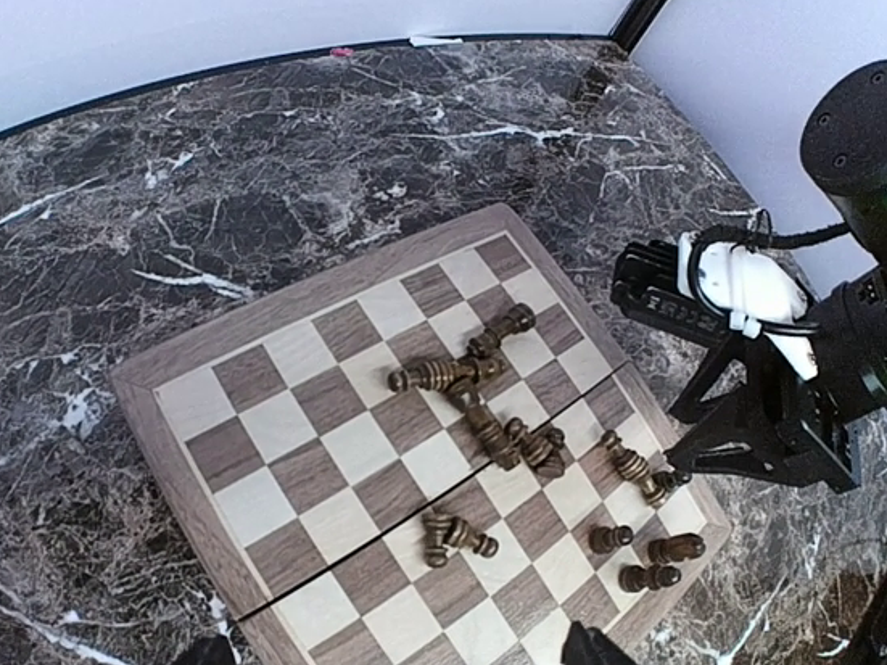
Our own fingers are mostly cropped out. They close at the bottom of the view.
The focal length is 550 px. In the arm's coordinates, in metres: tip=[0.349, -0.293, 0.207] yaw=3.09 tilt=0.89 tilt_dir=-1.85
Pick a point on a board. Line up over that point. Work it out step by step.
Board: pixel (298, 472)
Spot straight below the gripper: (304, 635)
Error right in the image ≈ -0.005 m
Error up in the image ≈ 0.080 m
Image right, in the arm's axes = (cos(yaw), sin(yaw)) = (cos(3.09), sin(3.09)) = (-0.999, 0.052)
Image up, in the arm's axes = (-sin(yaw), cos(yaw)) = (-0.052, -0.999)
Move = error right × image right + error up × image up = -0.005 × (-0.999, 0.052) + 0.080 × (-0.052, -0.999) = (0.001, -0.080) m
New position = tip + move = (0.349, -0.293) + (0.001, -0.080) = (0.350, -0.373) m
Length of the move = √(0.001² + (-0.080)²) = 0.080 m
Lined up already (within 0.02 m)? 0.080 ≥ 0.02, so no
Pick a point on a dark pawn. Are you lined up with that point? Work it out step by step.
Dark pawn: pixel (606, 538)
Spot straight below the gripper: (304, 635)
Error right in the image ≈ 0.161 m
Error up in the image ≈ 0.044 m
Image right, in the arm's axes = (cos(yaw), sin(yaw)) = (cos(3.09), sin(3.09)) = (-0.999, 0.052)
Image up, in the arm's axes = (-sin(yaw), cos(yaw)) = (-0.052, -0.999)
Move = error right × image right + error up × image up = 0.161 × (-0.999, 0.052) + 0.044 × (-0.052, -0.999) = (-0.163, -0.036) m
New position = tip + move = (0.349, -0.293) + (-0.163, -0.036) = (0.186, -0.329) m
Length of the move = √((-0.163)² + (-0.036)²) = 0.167 m
Lined up (within 0.02 m)? 0.167 ≥ 0.02, so no
